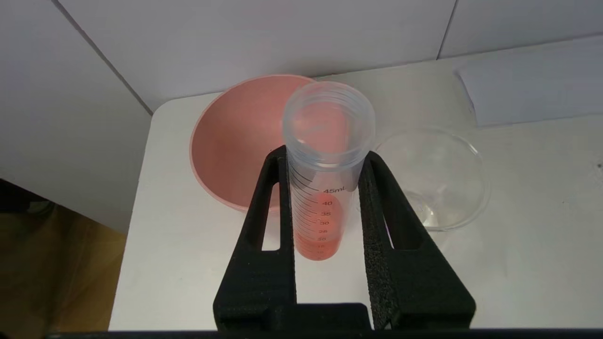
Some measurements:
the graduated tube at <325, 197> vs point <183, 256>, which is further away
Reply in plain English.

Comparing the graduated tube at <325, 197> with point <183, 256>, the object at greater depth is point <183, 256>.

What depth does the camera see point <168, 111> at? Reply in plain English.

Measured from the camera, point <168, 111> is 16.2 in away.

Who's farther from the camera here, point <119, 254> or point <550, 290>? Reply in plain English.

Of point <119, 254> and point <550, 290>, the one with the larger depth is point <119, 254>.

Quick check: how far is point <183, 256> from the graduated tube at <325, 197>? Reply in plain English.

Going straight from point <183, 256> to the graduated tube at <325, 197> covers 9.7 in.

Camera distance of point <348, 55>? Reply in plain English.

Measured from the camera, point <348, 55> is 14.9 in away.

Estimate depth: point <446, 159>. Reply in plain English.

The camera sees point <446, 159> at a depth of 9.3 in.

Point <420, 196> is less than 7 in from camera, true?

no

